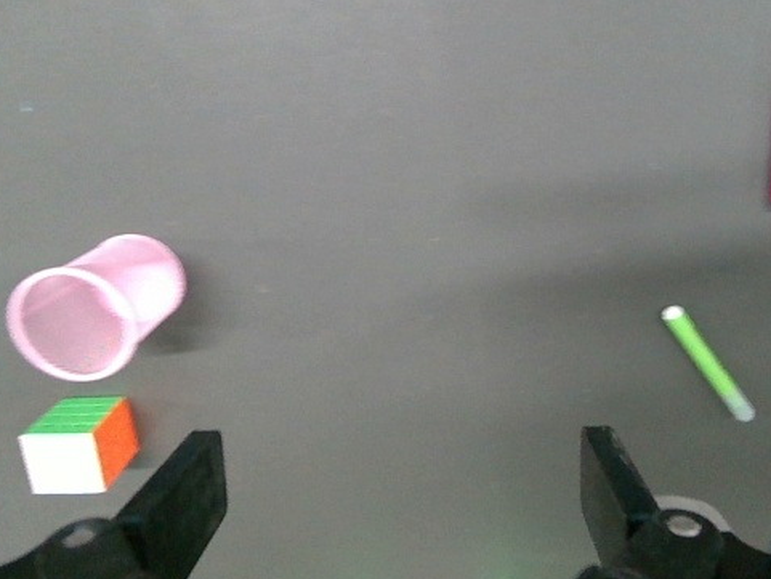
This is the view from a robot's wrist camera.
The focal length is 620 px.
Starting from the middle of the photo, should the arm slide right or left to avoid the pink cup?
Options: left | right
right
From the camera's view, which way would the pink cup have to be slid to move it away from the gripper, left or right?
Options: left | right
left
